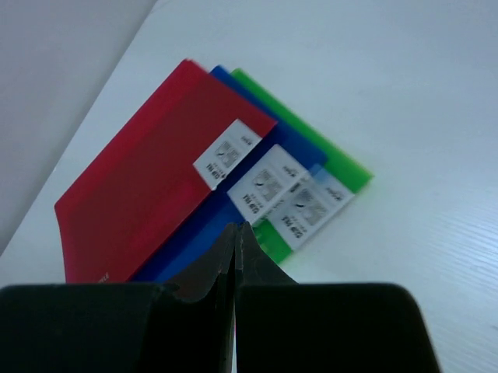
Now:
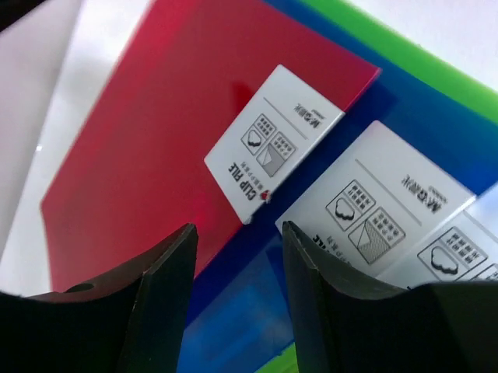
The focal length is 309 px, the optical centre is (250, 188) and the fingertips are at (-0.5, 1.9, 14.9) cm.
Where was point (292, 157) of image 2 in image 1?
[238, 158]
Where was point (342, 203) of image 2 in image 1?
[259, 179]
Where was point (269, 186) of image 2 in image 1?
[226, 171]
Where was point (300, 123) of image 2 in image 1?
[243, 143]
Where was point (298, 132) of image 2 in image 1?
[241, 147]
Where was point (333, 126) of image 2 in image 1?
[257, 144]
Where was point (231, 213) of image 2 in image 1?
[205, 186]
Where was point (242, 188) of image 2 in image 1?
[212, 174]
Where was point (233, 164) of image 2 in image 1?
[209, 164]
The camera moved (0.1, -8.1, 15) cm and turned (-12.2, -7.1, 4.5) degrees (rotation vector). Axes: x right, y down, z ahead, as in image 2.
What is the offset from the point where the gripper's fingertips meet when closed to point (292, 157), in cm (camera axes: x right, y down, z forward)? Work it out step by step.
Same point in image 1: (238, 158)
Lens distortion: small
With the camera's turn undone = (238, 158) rotated by (12.2, 7.1, -4.5) degrees = (272, 88)
Parallax in y = 88 − 157 = -69 px
Pixels from centre = 88 − 188 = -100 px
Depth = (focal length × move down − pixels from centre × move ahead) ÷ parallax = (309 × (-8.1) − (-100) × 15) ÷ (-69) = (-2502.9 − (-1500)) ÷ (-69) = -1002.9 ÷ (-69) = 14.5 cm
Right of the camera = (x − centre x) × depth ÷ focal length = (292 − 250) × 14.5 ÷ 309 = 2.0 cm
Down from the camera = (y − centre y) × depth ÷ focal length = (157 − 188) × 14.5 ÷ 309 = -1.5 cm
From the fingertips = (right, down, depth) − fingertips = (2.0, -1.5, 14.5) − (-0.5, 1.9, 14.9) = (2.5, -3.4, -0.4) cm
Between the fingers? no
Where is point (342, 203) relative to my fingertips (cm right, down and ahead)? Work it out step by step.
Same point in image 1: (259, 179)
Lens distortion: small
With the camera's turn undone = (259, 179) rotated by (12.2, 7.1, -4.5) degrees = (295, 109)
Parallax in y = 109 − 203 = -94 px
Pixels from centre = 109 − 188 = -79 px
Depth = (focal length × move down − pixels from centre × move ahead) ÷ parallax = (309 × (-8.1) − (-79) × 15) ÷ (-94) = (-2502.9 − (-1185)) ÷ (-94) = -1317.9 ÷ (-94) = 14.0 cm
Right of the camera = (x − centre x) × depth ÷ focal length = (342 − 250) × 14.0 ÷ 309 = 4.2 cm
Down from the camera = (y − centre y) × depth ÷ focal length = (203 − 188) × 14.0 ÷ 309 = 0.7 cm
From the fingertips = (right, down, depth) − fingertips = (4.2, 0.7, 14.0) − (-0.5, 1.9, 14.9) = (4.7, -1.2, -0.9) cm
Between the fingers? maybe
